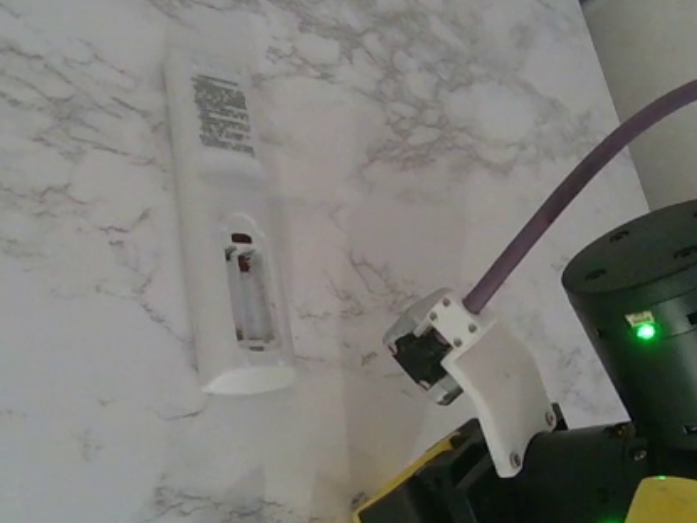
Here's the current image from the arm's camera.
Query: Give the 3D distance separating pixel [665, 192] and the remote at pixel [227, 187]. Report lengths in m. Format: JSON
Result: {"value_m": 0.567}
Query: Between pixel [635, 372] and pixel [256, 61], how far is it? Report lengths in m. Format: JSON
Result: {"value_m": 0.284}
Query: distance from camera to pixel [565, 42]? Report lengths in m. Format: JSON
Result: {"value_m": 0.683}
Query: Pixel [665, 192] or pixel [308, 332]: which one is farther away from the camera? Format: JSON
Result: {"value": "pixel [665, 192]"}
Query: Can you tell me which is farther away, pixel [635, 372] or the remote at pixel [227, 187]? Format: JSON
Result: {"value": "remote at pixel [227, 187]"}
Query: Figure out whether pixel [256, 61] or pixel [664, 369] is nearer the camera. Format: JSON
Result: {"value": "pixel [664, 369]"}
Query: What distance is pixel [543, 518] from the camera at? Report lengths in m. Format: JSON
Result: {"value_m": 0.254}
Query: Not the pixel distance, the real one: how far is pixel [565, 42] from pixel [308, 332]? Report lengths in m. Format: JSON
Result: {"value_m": 0.477}
